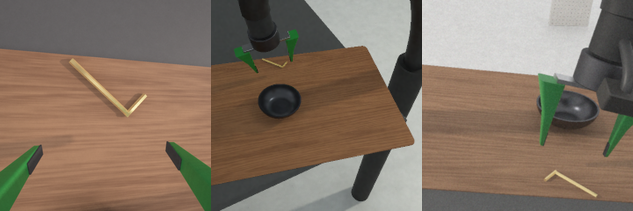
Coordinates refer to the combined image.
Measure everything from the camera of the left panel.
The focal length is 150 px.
Question: In the wrist image, what vertical offset does the hex key have from the end effector's pointing axis?
Answer: You need 3.4cm up.

Question: How much more must the gripper move forward for its fingers to be level with the hex key?
Answer: 2.6cm from the fingertips.

